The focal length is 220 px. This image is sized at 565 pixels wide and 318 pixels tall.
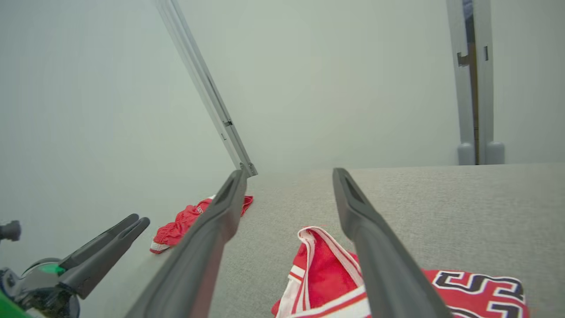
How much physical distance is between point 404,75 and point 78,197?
3.573 feet

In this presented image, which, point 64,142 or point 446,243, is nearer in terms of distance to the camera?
point 446,243

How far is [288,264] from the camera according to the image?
30.8 cm

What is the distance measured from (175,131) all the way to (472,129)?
1.053 m

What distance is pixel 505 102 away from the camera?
0.546 m

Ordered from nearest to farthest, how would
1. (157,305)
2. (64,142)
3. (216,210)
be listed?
(157,305), (216,210), (64,142)

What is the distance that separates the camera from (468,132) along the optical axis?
629mm

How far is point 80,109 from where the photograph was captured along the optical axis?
689 millimetres

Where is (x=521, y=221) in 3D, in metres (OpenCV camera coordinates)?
(0.269, 0.072, 0.232)

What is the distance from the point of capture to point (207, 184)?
3.316 ft

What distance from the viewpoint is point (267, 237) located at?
379mm

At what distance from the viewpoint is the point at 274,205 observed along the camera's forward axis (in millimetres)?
468

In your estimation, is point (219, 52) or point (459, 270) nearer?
point (459, 270)

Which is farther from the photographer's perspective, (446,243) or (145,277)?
(145,277)

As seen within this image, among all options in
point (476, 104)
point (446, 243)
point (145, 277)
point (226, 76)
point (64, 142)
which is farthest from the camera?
point (226, 76)

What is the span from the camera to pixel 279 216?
422mm

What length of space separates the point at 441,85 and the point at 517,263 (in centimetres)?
56.7

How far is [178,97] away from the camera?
93.8 centimetres

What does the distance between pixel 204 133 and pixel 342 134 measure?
62.6 cm

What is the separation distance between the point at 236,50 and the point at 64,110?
0.652m

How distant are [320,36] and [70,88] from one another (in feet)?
2.733

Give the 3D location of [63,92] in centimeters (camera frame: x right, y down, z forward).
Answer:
(-68.6, -20.3, 65.3)

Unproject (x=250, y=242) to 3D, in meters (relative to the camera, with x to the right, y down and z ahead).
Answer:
(-0.057, 0.151, 0.384)
